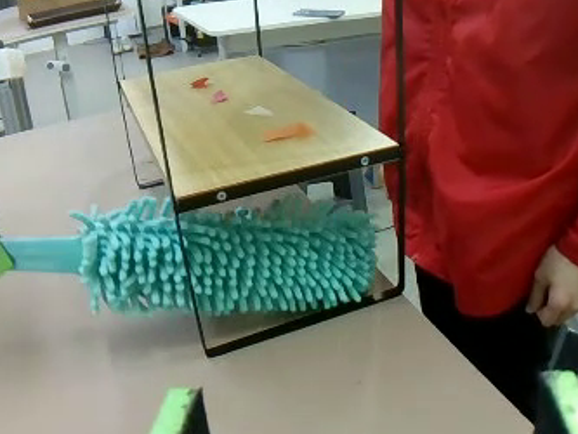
Camera-to-spot at pixel x=354, y=254 range, in centimetres? Tell me briefly.
Answer: Looks like 59.1 centimetres.
Please tell me the depth of the red jacket at x=556, y=44 as seen from the camera. (Unit: centimetres) Tell me briefly.
Answer: Close to 52.5 centimetres.
How much distance lies between the spot at pixel x=96, y=132 and the spot at pixel x=179, y=344, point to point, in centimetres? Answer in a sentence.
Answer: It's about 66.0 centimetres.
Tell me: the spot at pixel x=96, y=132 or the spot at pixel x=509, y=167, which is nearer the camera? Answer in a sentence.
Answer: It looks like the spot at pixel x=509, y=167 is nearer.
Which is nearer to us in this shot, the spot at pixel x=537, y=186 or the spot at pixel x=9, y=223? Answer in a sentence.
Answer: Pretty sure it's the spot at pixel x=537, y=186.
Find the depth of the spot at pixel x=445, y=348. (Unit: centimetres) Answer in a sentence.
Answer: It's roughly 53.9 centimetres from the lens.
what depth is the spot at pixel x=179, y=344 at
(Unit: centimetres) Tell me briefly.
Answer: Close to 57.8 centimetres.
